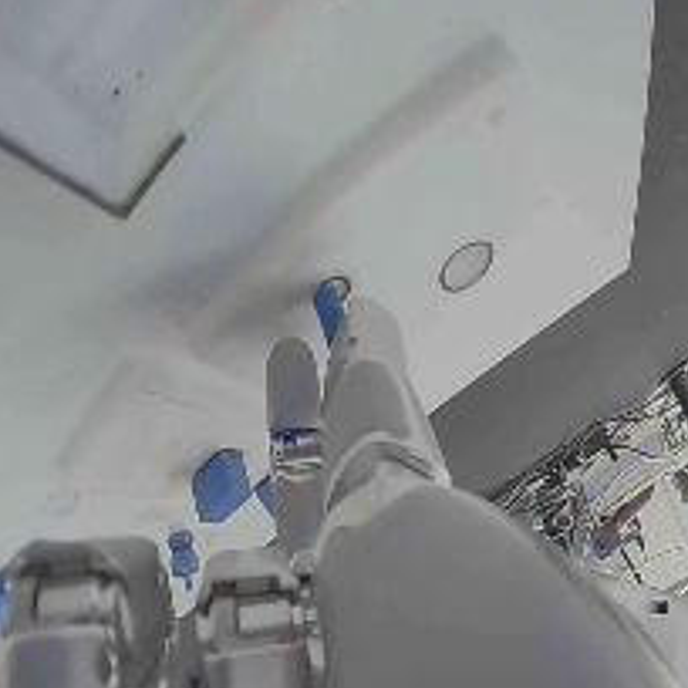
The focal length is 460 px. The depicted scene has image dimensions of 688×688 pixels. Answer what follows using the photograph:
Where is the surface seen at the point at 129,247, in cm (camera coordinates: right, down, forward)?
(-5.3, -2.1, 11.1)

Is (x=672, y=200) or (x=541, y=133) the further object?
(x=672, y=200)

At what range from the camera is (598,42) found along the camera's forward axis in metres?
0.11

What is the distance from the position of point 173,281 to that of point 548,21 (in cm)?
11.1

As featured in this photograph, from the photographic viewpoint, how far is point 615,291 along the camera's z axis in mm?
254

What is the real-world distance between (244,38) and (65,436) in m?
0.11

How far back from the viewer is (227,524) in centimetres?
24.4

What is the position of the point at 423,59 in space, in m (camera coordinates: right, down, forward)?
(0.016, -0.055, 0.105)

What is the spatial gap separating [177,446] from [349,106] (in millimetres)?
117

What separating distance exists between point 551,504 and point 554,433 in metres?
0.26

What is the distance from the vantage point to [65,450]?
0.15 meters

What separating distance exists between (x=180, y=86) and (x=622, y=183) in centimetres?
17.0

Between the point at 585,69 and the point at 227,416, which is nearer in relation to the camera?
the point at 585,69

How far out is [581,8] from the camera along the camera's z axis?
10.5cm

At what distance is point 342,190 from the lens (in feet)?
0.41

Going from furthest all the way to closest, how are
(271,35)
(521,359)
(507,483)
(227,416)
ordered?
(507,483)
(521,359)
(227,416)
(271,35)

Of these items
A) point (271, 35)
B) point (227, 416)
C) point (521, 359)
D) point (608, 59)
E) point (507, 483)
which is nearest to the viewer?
point (271, 35)

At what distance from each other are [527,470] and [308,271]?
51.0cm

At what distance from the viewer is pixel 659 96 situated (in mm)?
139

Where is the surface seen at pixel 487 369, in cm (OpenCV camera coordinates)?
(8.1, 1.0, 25.2)

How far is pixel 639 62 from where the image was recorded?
12.4 centimetres

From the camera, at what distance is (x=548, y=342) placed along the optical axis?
27.0 centimetres

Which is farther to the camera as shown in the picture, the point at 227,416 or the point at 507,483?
the point at 507,483
